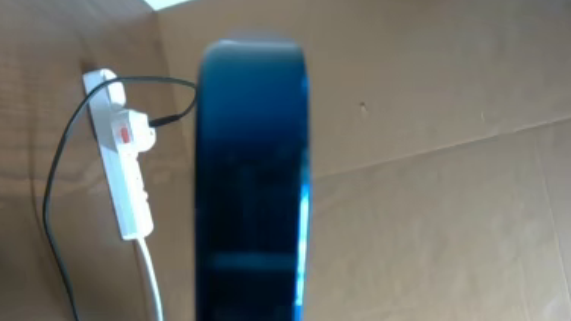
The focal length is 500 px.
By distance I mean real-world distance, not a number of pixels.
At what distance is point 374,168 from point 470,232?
8.48 inches

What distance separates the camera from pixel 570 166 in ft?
3.061

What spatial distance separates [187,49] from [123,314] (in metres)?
0.632

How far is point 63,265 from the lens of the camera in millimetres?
428

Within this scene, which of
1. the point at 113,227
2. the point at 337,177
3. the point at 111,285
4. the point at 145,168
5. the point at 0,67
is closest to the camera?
the point at 0,67

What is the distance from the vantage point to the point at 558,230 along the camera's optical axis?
936mm

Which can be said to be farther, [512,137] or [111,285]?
[512,137]

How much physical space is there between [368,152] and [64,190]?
0.638 metres

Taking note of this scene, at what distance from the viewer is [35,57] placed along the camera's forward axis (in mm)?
475

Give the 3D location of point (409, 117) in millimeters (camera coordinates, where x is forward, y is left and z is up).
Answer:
(970, -233, 80)

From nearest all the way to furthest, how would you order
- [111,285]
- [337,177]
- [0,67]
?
[0,67] < [111,285] < [337,177]

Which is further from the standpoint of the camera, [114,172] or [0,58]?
[114,172]

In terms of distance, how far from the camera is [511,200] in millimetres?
947

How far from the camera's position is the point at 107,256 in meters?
0.523

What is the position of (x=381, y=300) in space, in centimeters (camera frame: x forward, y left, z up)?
(98.2, -18.9, -27.8)

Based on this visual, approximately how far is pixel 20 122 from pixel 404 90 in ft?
2.372

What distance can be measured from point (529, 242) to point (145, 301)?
716mm

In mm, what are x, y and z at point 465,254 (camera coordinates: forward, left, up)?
(959, -341, -181)

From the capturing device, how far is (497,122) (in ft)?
3.113

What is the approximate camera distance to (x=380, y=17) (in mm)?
973

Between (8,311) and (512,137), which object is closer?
(8,311)

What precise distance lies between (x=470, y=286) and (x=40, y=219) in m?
0.809

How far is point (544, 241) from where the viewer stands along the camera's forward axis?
0.939 m
